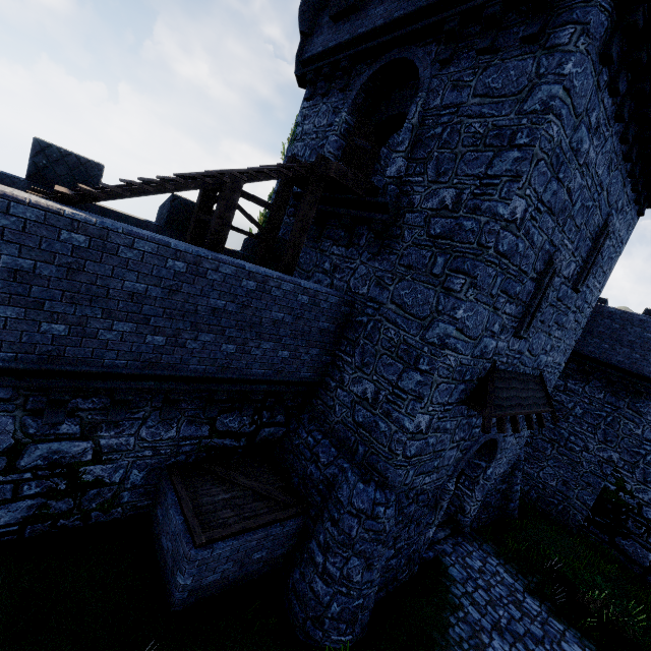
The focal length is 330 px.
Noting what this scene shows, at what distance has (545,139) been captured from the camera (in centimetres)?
637

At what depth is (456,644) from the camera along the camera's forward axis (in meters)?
7.67

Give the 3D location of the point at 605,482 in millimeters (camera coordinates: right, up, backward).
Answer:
(13042, -7314, -15148)

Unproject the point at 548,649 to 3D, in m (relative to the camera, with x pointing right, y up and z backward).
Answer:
(5.82, -8.44, -8.48)

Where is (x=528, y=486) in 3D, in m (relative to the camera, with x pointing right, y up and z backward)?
(10.79, -8.58, -17.31)

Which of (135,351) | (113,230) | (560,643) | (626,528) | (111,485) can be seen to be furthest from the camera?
(626,528)

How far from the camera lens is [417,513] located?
8.76 m

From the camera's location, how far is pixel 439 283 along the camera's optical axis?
23.9ft

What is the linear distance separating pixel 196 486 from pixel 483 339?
7658 mm

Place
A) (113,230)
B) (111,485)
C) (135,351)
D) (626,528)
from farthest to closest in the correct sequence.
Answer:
1. (626,528)
2. (111,485)
3. (135,351)
4. (113,230)

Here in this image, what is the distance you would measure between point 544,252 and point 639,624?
11.2 meters

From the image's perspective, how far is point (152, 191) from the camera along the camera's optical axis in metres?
6.23

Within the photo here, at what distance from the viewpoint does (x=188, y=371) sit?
686cm

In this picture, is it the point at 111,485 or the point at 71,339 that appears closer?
the point at 71,339

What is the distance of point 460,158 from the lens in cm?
738

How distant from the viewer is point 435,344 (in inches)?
282

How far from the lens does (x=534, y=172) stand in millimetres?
6496

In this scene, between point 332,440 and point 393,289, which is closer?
point 393,289

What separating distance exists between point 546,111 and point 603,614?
13.9m

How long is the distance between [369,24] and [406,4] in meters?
1.36

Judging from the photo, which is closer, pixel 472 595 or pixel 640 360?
pixel 472 595

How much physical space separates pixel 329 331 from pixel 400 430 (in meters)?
3.14

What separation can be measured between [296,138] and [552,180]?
30.5 feet
